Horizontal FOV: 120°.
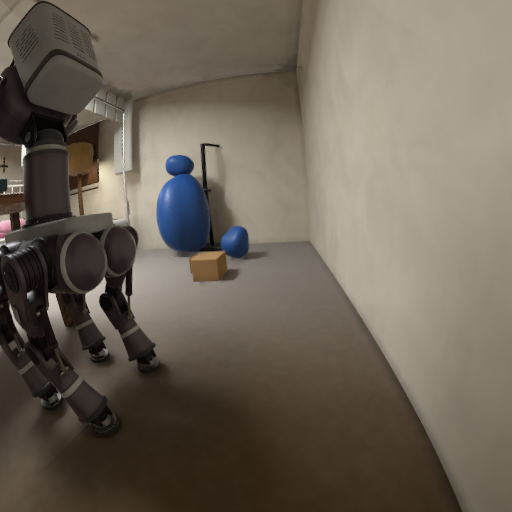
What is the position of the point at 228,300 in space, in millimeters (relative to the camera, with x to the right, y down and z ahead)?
(-171, 276, 1491)

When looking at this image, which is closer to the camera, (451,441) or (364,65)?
(451,441)

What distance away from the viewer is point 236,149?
324.5 centimetres

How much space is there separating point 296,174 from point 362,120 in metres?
2.431

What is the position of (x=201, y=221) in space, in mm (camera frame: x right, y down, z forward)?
(-656, -415, 2871)

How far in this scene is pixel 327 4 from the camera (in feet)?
2.742

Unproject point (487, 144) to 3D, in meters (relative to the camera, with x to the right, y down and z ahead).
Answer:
(0.407, -0.196, 0.258)

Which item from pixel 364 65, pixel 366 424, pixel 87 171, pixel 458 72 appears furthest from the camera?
pixel 87 171

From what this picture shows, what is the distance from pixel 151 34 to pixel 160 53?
0.421 m

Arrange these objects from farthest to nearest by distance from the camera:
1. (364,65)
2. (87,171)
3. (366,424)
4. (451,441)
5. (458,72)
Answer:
1. (87,171)
2. (364,65)
3. (366,424)
4. (451,441)
5. (458,72)

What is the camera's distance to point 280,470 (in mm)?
411

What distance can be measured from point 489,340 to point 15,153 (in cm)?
564.9

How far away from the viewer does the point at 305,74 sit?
213.8 cm

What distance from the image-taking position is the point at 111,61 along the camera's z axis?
6.353ft

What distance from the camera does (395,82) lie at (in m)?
0.523

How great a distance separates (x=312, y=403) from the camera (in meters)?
0.628

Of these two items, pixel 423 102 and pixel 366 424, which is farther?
pixel 366 424

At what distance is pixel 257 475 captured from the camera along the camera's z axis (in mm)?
401

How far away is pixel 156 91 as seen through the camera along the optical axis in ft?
10.095

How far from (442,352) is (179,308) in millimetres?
1328

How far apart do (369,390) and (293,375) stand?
0.267 meters

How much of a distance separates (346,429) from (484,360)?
1.300 ft

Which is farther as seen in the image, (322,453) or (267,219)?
(267,219)
